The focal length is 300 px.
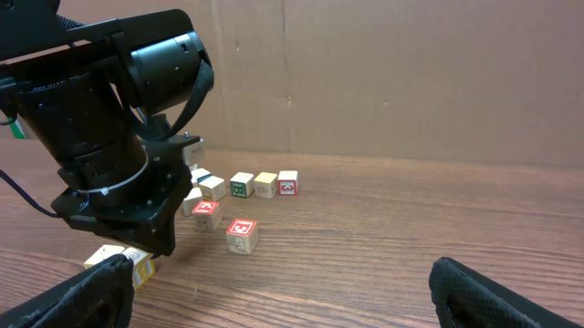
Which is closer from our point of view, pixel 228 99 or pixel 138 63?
pixel 138 63

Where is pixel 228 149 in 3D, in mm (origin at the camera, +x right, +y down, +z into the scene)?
(-141, -30, 686)

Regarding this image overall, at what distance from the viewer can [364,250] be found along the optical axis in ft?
1.200

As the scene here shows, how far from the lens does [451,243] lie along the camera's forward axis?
1.203ft

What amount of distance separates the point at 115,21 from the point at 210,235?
0.290 m

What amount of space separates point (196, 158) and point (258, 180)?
0.559 feet

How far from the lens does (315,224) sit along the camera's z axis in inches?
16.40

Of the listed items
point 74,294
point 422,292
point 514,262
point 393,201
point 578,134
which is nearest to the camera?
point 74,294

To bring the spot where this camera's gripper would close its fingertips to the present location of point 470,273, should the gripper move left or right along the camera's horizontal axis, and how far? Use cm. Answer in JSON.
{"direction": "right", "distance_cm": 4.8}

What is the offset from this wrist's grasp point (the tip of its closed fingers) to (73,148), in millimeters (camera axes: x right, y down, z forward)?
(-145, -45, 102)

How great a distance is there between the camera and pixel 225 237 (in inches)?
15.81

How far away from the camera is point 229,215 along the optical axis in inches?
17.65

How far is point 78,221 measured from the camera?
9.67 inches

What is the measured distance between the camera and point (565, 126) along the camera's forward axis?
498 millimetres

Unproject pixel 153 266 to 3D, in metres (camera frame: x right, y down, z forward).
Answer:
(-0.161, 0.123, 0.349)

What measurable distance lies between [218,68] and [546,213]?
60.4 cm

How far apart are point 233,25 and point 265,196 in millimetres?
333

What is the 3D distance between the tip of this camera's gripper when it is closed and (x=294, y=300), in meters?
0.235

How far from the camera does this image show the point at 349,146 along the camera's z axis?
60.9 centimetres

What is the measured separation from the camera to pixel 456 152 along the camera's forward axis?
1.843 feet

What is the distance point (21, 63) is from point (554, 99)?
67.7 centimetres

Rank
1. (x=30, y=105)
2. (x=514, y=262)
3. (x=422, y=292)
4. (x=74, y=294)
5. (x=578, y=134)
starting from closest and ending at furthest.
1. (x=74, y=294)
2. (x=30, y=105)
3. (x=422, y=292)
4. (x=514, y=262)
5. (x=578, y=134)

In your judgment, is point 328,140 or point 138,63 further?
point 328,140

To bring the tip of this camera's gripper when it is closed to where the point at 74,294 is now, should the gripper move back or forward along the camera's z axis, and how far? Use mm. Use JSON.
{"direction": "back", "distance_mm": 26}

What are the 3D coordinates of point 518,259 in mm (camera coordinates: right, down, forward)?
(265, 112, 338)

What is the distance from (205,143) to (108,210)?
470mm

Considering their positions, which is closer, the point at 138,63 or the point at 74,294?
the point at 74,294
